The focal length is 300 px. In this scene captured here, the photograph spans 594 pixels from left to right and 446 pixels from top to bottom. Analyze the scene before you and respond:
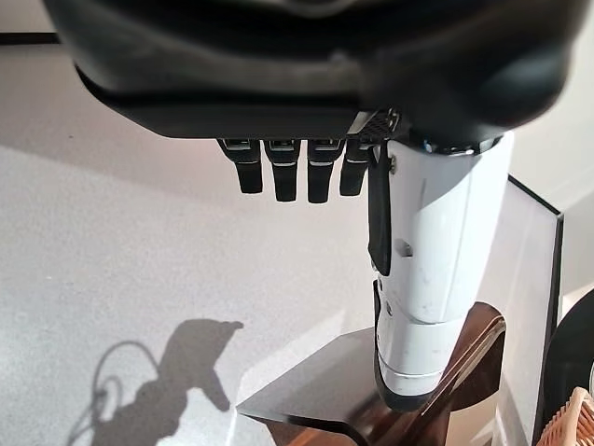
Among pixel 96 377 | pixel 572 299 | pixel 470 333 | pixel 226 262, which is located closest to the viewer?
pixel 470 333

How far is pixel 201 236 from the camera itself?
719mm

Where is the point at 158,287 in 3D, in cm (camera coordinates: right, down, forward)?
(-27.5, 12.9, 61.3)

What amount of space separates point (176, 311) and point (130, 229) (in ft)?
0.709

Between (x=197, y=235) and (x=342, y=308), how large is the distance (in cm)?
38.9

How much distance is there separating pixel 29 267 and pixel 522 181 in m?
1.855

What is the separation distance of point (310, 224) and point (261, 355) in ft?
1.258

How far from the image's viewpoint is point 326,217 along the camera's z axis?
904 millimetres

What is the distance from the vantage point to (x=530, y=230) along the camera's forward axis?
127.2 centimetres

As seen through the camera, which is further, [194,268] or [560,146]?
[560,146]

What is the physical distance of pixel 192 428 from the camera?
19.59 inches

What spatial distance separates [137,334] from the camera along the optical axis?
55.2cm

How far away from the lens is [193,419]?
0.506 m

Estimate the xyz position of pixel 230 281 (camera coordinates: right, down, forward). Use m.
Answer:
(-0.147, 0.129, 0.677)

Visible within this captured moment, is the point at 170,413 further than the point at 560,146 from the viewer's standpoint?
No

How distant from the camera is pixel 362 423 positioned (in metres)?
0.245

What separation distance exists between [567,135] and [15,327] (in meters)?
1.870

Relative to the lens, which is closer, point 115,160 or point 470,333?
point 470,333

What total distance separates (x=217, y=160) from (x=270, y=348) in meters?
0.548

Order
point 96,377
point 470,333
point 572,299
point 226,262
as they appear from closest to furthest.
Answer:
point 470,333
point 96,377
point 226,262
point 572,299

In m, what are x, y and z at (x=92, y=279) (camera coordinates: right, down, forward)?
(-0.384, 0.106, 0.583)

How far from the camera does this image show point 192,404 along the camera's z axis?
517mm

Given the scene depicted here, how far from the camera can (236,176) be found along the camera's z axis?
88.2 cm
